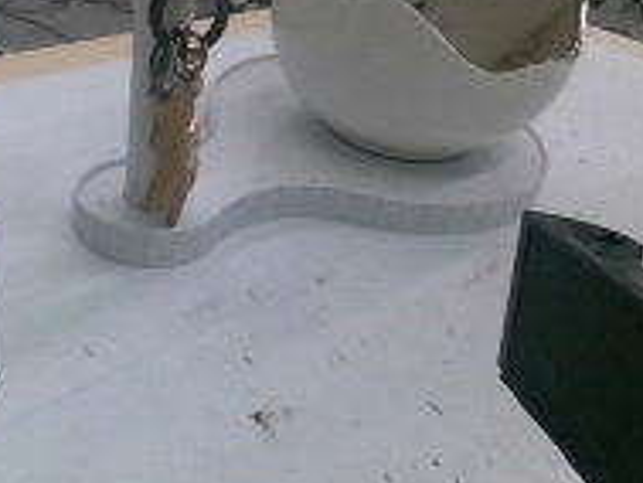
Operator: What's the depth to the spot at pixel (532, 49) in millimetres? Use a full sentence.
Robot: Measured from the camera, the spot at pixel (532, 49) is 368 mm away.
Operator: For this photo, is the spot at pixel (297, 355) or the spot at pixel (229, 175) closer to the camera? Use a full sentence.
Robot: Looking at the spot at pixel (297, 355) and the spot at pixel (229, 175), what sits nearer the lens is the spot at pixel (297, 355).
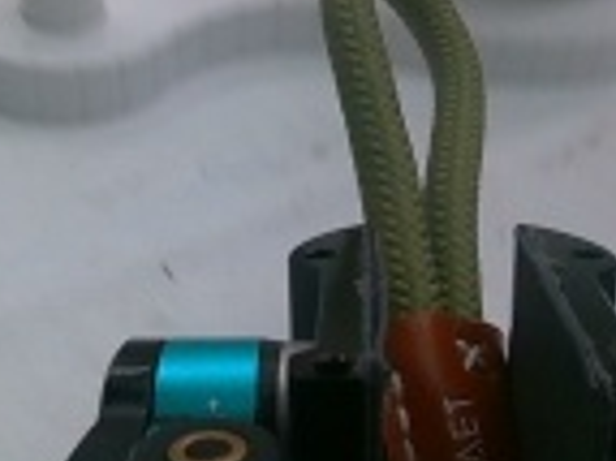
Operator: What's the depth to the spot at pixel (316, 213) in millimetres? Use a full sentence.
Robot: Measured from the camera, the spot at pixel (316, 213) is 218 mm away.
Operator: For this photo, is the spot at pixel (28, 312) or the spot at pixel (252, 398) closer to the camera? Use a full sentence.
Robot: Looking at the spot at pixel (28, 312) and the spot at pixel (252, 398), what sits nearer the lens is the spot at pixel (252, 398).
